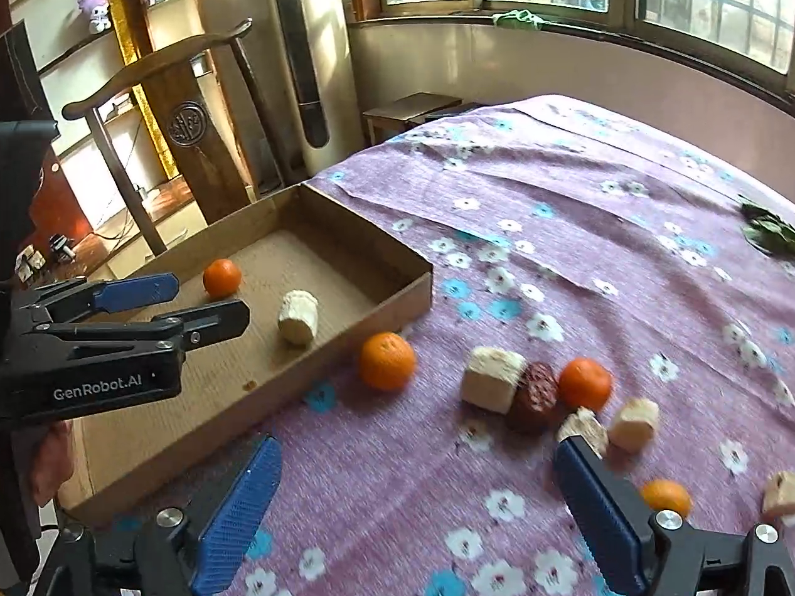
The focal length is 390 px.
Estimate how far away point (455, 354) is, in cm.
25.6
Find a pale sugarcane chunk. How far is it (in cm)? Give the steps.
Location: (494, 370)
Endpoints: (481, 407), (502, 349)
Size in pixels = sqrt((502 - 481)**2 + (407 - 349)**2) = 62 px
True size ~ 3.5 cm
Depth = focal length * true size / size in pixels = 390 * 3.5 / 62 = 22.0 cm
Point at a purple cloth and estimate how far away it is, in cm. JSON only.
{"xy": [417, 568], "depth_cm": 16.9}
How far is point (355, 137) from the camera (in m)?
1.87
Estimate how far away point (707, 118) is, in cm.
77.8
